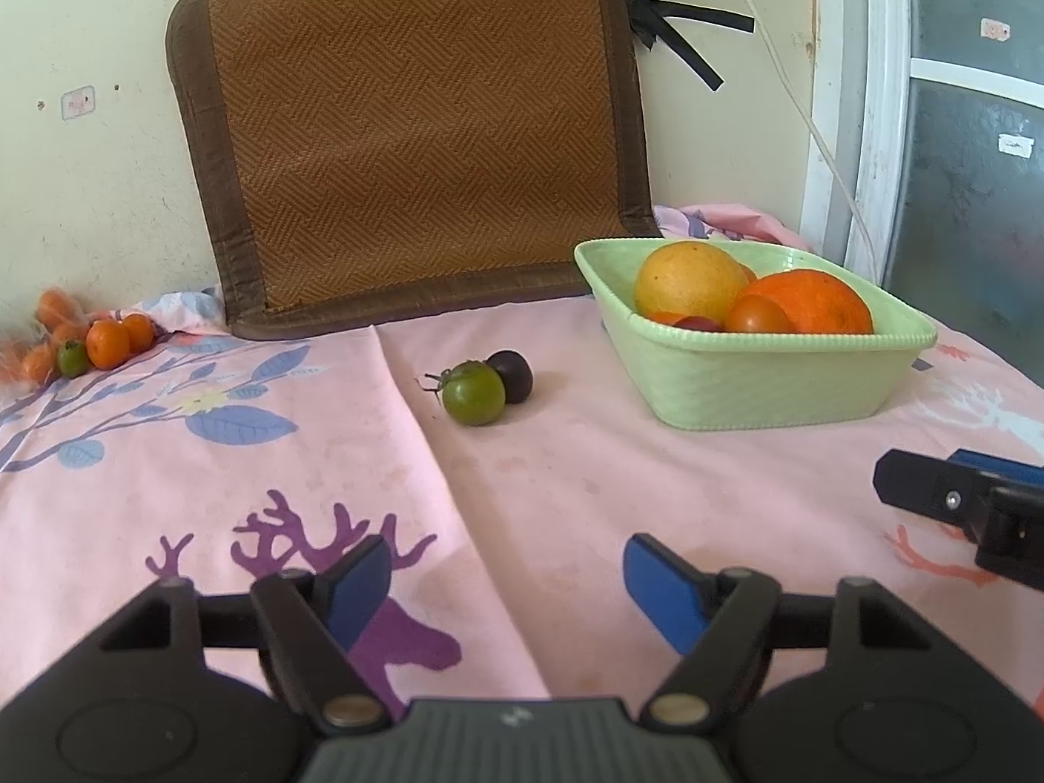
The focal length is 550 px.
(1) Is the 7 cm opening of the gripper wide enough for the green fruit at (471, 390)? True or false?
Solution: True.
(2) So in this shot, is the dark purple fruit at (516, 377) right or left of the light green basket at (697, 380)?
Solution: Left.
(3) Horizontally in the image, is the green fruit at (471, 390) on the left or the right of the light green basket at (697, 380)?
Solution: Left.
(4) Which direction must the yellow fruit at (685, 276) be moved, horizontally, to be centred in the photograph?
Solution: Left.
